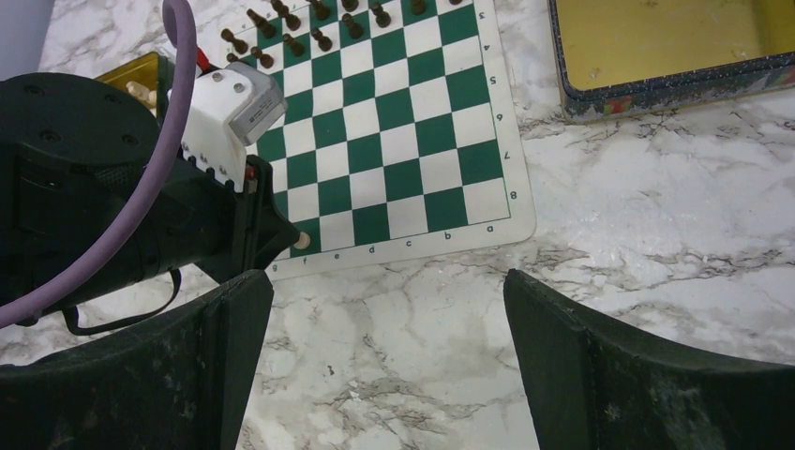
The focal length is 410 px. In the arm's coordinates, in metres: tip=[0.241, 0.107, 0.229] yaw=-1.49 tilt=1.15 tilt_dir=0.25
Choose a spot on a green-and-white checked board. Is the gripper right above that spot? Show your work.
Green-and-white checked board: at (390, 147)
Spot straight below the gripper: (483, 308)
Gap right in the picture ≈ -0.082 m
Gap up in the picture ≈ 0.157 m
Picture right, in the arm's axes = (cos(yaw), sin(yaw)) = (cos(-1.49), sin(-1.49)) = (0.081, -0.997)
Picture up, in the arm's axes = (-sin(yaw), cos(yaw)) = (0.997, 0.081)
Move = gap right * picture right + gap up * picture up = -0.082 * (0.081, -0.997) + 0.157 * (0.997, 0.081) = (0.150, 0.094) m
New position = tip + move = (0.241, 0.107) + (0.150, 0.094) = (0.391, 0.201) m
Length of the move = sqrt(0.150^2 + 0.094^2) = 0.177 m
Lined up (within 0.02 m)? 0.177 >= 0.02, so no
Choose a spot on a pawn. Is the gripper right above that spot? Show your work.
Pawn: at (354, 28)
Spot straight below the gripper: (483, 308)
Gap right in the picture ≈ -0.117 m
Gap up in the picture ≈ 0.295 m
Picture right, in the arm's axes = (cos(yaw), sin(yaw)) = (cos(-1.49), sin(-1.49)) = (0.081, -0.997)
Picture up, in the arm's axes = (-sin(yaw), cos(yaw)) = (0.997, 0.081)
Move = gap right * picture right + gap up * picture up = -0.117 * (0.081, -0.997) + 0.295 * (0.997, 0.081) = (0.285, 0.141) m
New position = tip + move = (0.241, 0.107) + (0.285, 0.141) = (0.526, 0.248) m
Length of the move = sqrt(0.285^2 + 0.141^2) = 0.318 m
Lined up (within 0.02 m)? 0.318 >= 0.02, so no
